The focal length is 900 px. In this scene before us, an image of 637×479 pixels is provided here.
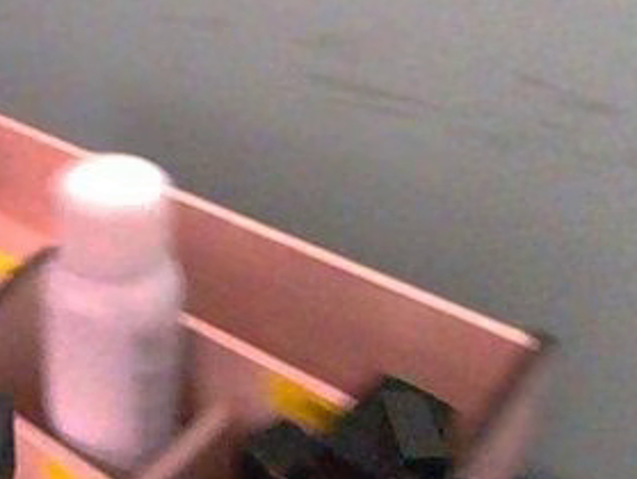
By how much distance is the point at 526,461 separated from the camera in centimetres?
46.5

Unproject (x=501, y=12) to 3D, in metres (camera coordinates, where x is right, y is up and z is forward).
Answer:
(0.072, 0.091, 0.370)

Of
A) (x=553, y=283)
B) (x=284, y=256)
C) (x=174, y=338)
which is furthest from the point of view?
(x=553, y=283)

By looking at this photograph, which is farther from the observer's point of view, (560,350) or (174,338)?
(560,350)

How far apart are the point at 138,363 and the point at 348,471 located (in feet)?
0.239

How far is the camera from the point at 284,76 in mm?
433

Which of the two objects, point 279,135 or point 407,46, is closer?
point 407,46

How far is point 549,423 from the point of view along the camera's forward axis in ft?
1.478

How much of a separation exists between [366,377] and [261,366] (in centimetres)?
6.2

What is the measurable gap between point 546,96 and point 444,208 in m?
0.072

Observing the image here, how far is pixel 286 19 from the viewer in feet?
1.372

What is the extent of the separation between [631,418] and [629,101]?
145mm

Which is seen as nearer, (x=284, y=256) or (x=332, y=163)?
(x=284, y=256)

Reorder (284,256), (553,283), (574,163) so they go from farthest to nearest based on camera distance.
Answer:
(553,283), (574,163), (284,256)

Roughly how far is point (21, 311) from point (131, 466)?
72 millimetres

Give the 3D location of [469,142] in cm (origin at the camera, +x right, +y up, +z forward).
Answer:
(6.4, 4.3, 40.3)

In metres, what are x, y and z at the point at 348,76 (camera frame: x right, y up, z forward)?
(0.013, 0.075, 0.416)

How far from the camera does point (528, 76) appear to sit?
37.7 cm

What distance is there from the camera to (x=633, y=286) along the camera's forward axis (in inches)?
15.66

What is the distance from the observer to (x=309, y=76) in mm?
426

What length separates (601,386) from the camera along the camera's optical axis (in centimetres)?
42.6

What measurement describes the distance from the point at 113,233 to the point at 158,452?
88 mm

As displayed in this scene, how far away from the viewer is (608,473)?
44.6 cm
